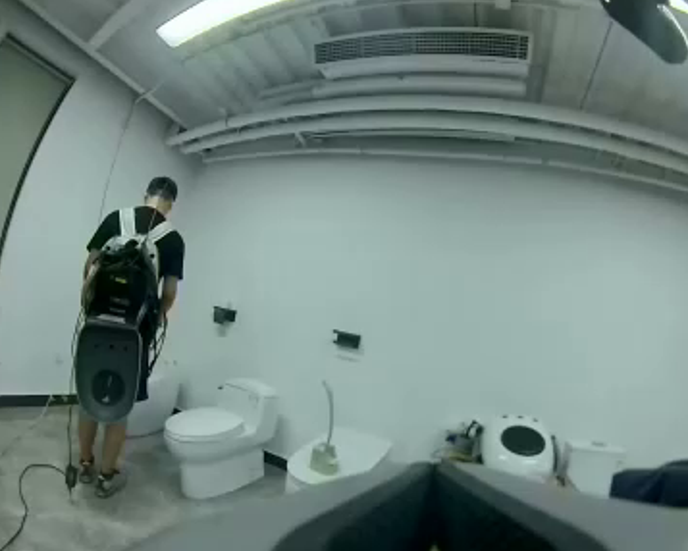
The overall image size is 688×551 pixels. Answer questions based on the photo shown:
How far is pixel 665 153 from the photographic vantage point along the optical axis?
1118 mm

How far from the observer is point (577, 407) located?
48.54 inches

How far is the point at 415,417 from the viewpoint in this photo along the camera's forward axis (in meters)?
1.671

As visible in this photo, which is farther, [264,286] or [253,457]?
[264,286]

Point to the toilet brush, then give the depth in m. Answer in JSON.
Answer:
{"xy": [324, 459], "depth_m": 1.175}

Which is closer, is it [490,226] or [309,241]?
[490,226]

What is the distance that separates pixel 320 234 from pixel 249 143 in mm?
1417

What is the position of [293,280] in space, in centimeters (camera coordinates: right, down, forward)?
(-38.9, 3.5, 231.8)

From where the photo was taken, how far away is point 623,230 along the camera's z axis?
1364 millimetres

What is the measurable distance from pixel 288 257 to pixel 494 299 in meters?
1.595

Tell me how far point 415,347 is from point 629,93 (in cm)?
229.8

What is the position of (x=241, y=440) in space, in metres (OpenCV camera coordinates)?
(-0.671, 0.974, 1.631)

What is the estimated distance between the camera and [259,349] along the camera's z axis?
2.310 m

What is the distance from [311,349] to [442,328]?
963 mm

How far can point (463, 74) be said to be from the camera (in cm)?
151.8

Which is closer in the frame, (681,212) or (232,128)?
(681,212)

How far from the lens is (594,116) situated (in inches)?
49.54

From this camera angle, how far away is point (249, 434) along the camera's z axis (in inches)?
66.37
